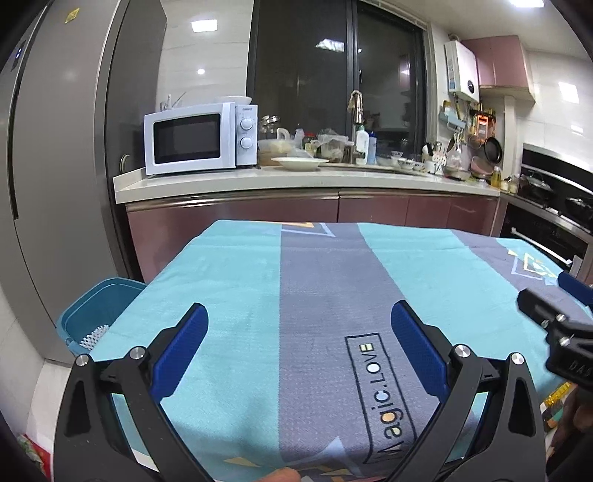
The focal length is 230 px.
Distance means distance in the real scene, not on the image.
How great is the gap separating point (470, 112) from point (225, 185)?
230.0 centimetres

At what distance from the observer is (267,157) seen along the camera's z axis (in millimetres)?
976

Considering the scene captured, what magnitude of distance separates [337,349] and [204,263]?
25.2 centimetres

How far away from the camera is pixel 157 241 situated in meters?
0.651

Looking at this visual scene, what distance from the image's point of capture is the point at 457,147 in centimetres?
145.9

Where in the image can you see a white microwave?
(200, 137)

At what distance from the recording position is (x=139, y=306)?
0.237 metres

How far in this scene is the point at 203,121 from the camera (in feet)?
2.286

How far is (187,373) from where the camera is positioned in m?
0.167

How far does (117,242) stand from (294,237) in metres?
0.608

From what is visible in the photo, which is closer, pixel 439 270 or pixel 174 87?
pixel 439 270

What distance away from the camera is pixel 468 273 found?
1.103 ft

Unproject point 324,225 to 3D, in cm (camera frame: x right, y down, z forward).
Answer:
(5.8, -3.2, 52.0)

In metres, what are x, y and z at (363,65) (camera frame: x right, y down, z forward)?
(0.473, -1.264, 1.247)

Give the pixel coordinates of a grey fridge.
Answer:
(56, 167)

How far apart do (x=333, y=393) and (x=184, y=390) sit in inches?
5.12

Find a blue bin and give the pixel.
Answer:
(100,308)

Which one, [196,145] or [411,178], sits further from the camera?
[411,178]

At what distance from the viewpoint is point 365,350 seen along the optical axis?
20.7 cm

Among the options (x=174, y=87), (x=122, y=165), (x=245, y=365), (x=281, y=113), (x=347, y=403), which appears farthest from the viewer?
(x=281, y=113)

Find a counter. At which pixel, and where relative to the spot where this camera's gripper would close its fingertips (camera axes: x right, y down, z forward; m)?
(259, 182), offset (-0.119, -0.214, 0.554)
